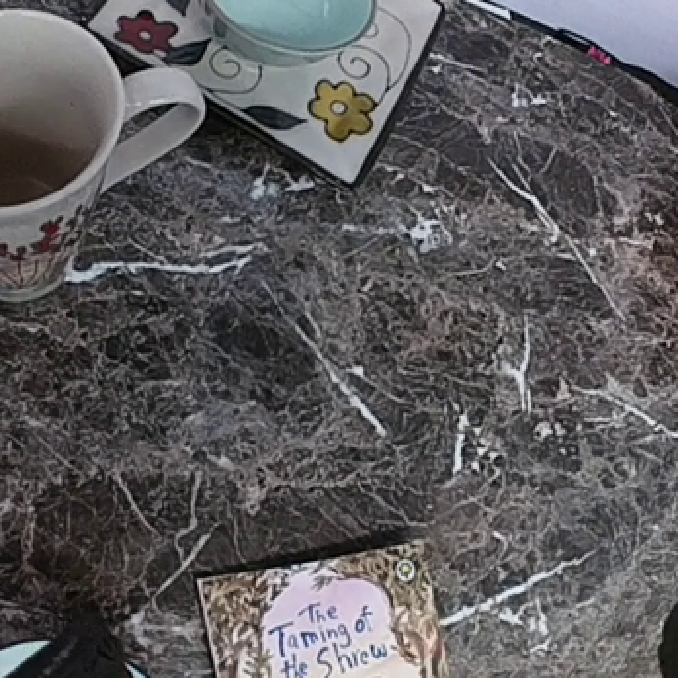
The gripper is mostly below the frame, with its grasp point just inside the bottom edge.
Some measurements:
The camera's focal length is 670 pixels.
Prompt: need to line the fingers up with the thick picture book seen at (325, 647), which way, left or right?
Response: left

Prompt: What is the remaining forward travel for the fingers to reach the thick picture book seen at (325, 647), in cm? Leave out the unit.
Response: 16.1

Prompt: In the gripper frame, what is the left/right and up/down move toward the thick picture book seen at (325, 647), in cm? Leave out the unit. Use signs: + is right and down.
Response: (-3.5, 21.8)

